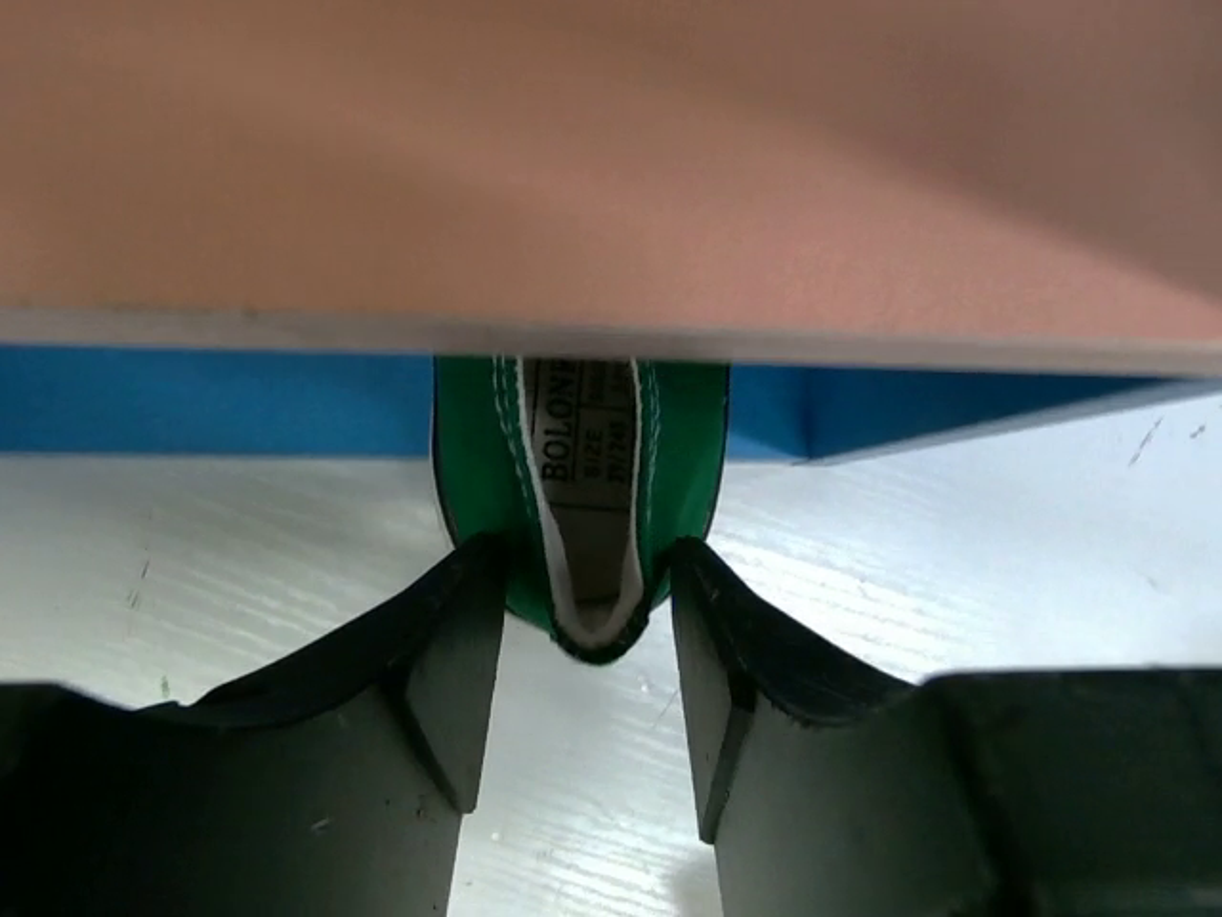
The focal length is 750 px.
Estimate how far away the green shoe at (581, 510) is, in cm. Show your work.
Actual size ≈ 5.4 cm
Edge pixels: (442, 506), (711, 514)
Apparent size = √((711 - 442)² + (514 - 506)²) = 269 px
Depth = focal length × actual size / apparent size = 750 × 5.4 / 269 = 15.1 cm
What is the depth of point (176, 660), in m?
0.18
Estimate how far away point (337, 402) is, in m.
0.18
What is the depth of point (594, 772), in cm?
19.5
